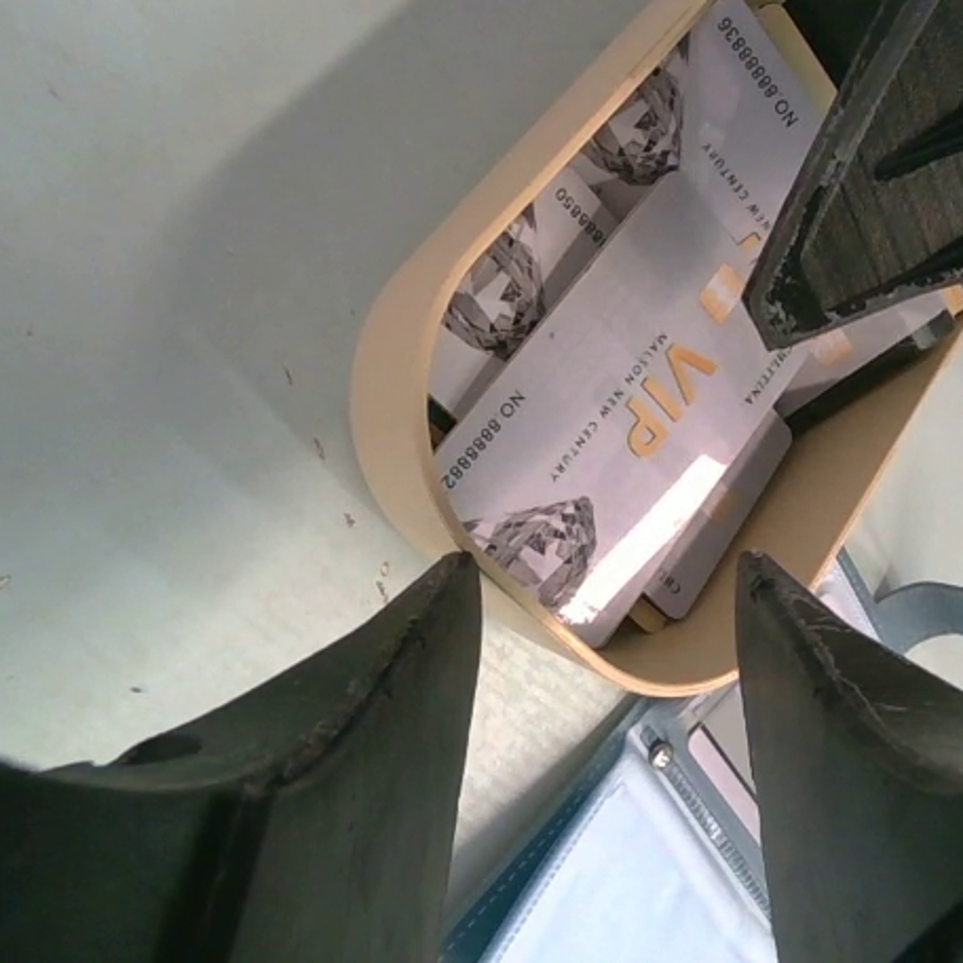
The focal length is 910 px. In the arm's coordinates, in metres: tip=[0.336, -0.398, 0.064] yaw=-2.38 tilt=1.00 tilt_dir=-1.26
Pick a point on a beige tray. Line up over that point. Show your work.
Beige tray: at (674, 662)
Going straight down, the gripper lands at: (520, 550)
Error right in the image ~ 0.029 m
Error up in the image ~ -0.023 m
Image right, in the arm's axes = (cos(yaw), sin(yaw)) = (cos(-2.38), sin(-2.38)) = (-0.724, -0.690)
Image up, in the arm's axes = (-sin(yaw), cos(yaw)) = (0.690, -0.724)
Move = error right * image right + error up * image up = 0.029 * (-0.724, -0.690) + (-0.023) * (0.690, -0.724) = (-0.037, -0.003) m
Goal = tip + move = (0.336, -0.398) + (-0.037, -0.003) = (0.299, -0.401) m
Distance to move = sqrt((-0.037)**2 + (-0.003)**2) = 0.037 m
Already lined up (within 0.02 m)? 0.037 >= 0.02, so no
